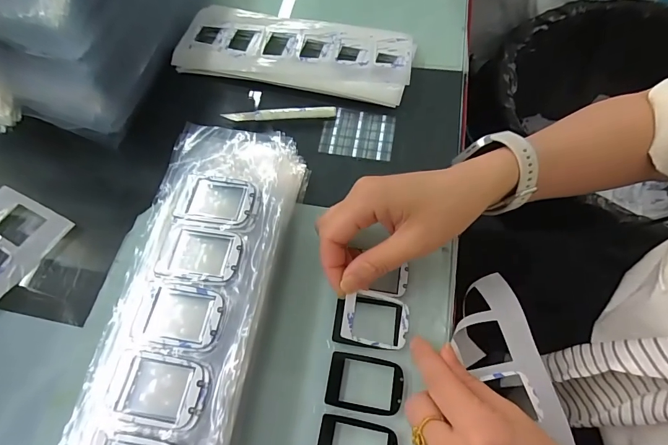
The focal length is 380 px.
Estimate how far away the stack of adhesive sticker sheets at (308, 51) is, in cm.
39.6
